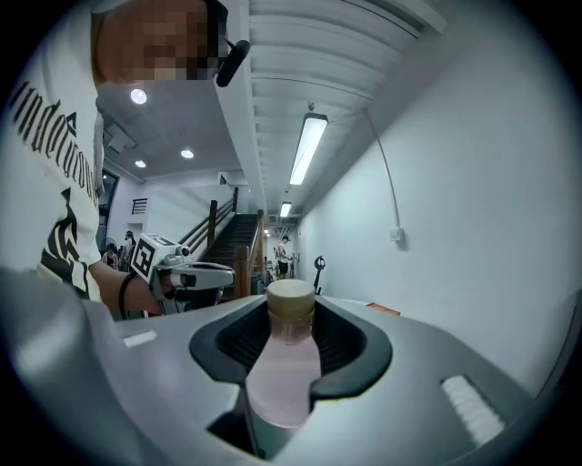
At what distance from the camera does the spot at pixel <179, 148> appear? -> 3.97 metres
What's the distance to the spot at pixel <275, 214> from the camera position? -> 4.64 metres
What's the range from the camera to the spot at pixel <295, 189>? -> 3.16 metres
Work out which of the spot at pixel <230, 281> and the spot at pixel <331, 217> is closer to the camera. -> The spot at pixel <230, 281>
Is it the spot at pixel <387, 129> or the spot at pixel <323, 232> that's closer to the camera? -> The spot at pixel <387, 129>
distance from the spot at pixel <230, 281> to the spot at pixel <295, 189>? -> 3.14 metres
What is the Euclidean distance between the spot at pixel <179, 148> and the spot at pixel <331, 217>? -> 6.10 metres
